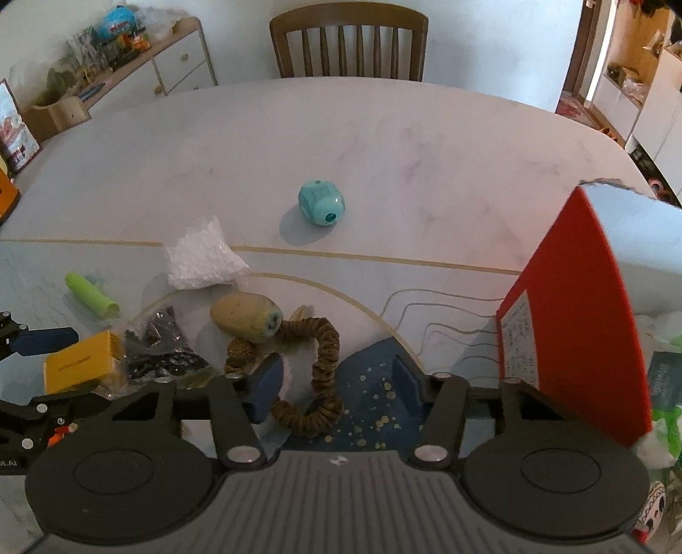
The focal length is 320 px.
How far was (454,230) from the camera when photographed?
0.719 ft

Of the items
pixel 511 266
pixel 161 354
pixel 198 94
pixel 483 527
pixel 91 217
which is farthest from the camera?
pixel 198 94

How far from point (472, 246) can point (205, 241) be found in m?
0.184

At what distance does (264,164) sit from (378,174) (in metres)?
0.104

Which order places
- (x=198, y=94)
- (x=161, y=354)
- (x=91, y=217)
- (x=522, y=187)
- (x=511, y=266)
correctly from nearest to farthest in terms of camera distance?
1. (x=161, y=354)
2. (x=511, y=266)
3. (x=522, y=187)
4. (x=91, y=217)
5. (x=198, y=94)

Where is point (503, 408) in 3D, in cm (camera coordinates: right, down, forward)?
(4.3, 3.2, 7.0)

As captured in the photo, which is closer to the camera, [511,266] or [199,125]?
[511,266]

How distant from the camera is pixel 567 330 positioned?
0.100 meters

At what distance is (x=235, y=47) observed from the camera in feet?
2.792

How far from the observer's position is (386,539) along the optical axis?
0.035m

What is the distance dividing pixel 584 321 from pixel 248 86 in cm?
46.6

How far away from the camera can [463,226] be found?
0.725 feet

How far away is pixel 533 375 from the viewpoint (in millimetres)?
123

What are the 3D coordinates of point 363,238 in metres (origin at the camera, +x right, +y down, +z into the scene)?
(0.017, -0.032, 0.220)

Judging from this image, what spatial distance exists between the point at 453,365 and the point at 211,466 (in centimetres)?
15.0

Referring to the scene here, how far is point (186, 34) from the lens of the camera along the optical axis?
2.305 feet

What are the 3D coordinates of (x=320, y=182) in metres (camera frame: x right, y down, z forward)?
(-0.013, -0.074, 0.223)

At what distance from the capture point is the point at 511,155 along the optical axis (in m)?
0.266

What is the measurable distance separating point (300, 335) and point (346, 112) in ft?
0.843

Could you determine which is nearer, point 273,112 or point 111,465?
point 111,465

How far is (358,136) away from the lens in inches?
11.24

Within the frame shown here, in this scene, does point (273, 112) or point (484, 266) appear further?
point (273, 112)

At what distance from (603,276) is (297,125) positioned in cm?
30.8
